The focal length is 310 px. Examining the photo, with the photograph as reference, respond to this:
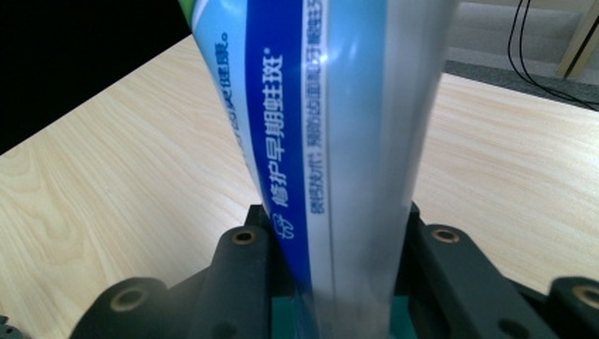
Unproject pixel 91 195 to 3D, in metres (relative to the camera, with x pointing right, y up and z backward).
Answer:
(-0.204, -0.026, -0.300)

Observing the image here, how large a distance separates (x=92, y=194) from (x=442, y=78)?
14.38 inches

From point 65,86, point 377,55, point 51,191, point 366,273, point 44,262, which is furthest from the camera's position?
point 65,86

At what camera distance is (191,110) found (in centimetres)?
35.6

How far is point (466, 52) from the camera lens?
1.34m

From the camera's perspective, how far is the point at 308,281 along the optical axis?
0.236 ft

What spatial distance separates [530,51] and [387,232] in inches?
59.60

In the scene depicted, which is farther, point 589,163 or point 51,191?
point 51,191

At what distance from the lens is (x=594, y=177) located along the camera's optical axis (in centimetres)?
21.0

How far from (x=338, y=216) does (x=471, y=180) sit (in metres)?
0.20

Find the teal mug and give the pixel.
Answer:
(283, 314)

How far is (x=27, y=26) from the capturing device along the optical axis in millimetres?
484

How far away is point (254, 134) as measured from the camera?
60 millimetres

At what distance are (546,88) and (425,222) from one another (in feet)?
4.12

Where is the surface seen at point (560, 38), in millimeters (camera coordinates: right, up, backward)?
(960, 479, -1122)

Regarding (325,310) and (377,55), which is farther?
(325,310)

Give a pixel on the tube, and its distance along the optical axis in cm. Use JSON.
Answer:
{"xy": [332, 141], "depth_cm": 5.4}

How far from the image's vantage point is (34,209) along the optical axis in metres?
0.30

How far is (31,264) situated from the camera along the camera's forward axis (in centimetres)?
26.1
